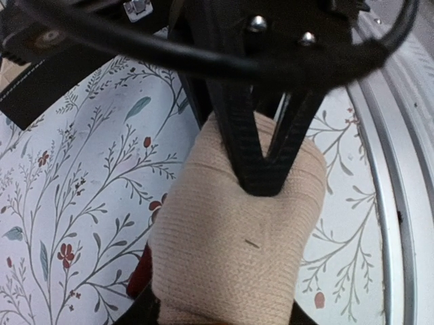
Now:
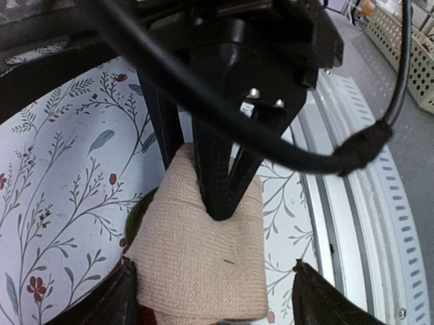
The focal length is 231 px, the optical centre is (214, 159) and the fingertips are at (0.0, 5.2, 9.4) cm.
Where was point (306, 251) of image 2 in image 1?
[367, 217]
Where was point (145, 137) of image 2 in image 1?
[182, 99]
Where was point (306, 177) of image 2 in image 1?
[366, 130]
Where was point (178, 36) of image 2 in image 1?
out of view
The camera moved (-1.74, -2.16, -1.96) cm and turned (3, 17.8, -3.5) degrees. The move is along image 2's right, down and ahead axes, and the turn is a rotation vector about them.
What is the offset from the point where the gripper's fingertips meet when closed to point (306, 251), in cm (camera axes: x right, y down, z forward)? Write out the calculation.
In image 1: (367, 217)
Lens distortion: too large to triangulate
Estimated depth ≈ 14.2 cm
Right of the camera ≈ 6.3 cm
Down from the camera ≈ 6.3 cm
From the fingertips = (right, down, depth) - fingertips = (6.3, 6.3, 14.2) - (0.0, 5.2, 9.4) = (6.3, 1.1, 4.8) cm
Between the fingers? no
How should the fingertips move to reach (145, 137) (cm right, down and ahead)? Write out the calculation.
In image 1: (182, 99)
Lens distortion: small
Corrected for the turn = (182, 99) rotated by (-3, -17.8, 3.5) degrees = (108, 102)
Parallax in x = 108 - 145 = -37 px
Pixels from centre = 108 - 214 = -106 px
Depth = (focal length * move right - pixels from centre * move ahead) / parallax = (231 * (-1.74) - (-106) * (-1.96)) / (-37) = (-401.94 - 207.76) / (-37) = -609.7 / (-37) = 16.5 cm
Right of the camera ≈ -5.1 cm
Down from the camera ≈ -1.6 cm
From the fingertips = (right, down, depth) - fingertips = (-5.1, -1.6, 16.5) - (0.0, 5.2, 9.4) = (-5.1, -6.8, 7.1) cm
Between the fingers? no
